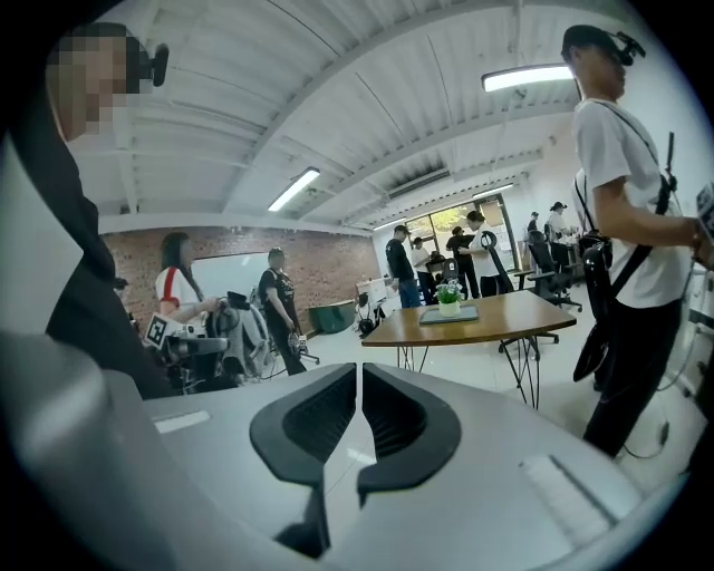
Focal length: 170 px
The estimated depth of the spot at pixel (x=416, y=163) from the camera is 2.80m.
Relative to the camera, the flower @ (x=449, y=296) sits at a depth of 0.87m.
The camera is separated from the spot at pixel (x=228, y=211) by 2.46m.
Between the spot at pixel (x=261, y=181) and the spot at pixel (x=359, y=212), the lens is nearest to the spot at pixel (x=261, y=181).
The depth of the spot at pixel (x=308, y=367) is 2.22m.
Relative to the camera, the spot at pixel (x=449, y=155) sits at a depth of 2.56m.
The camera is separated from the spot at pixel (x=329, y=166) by 2.40m.
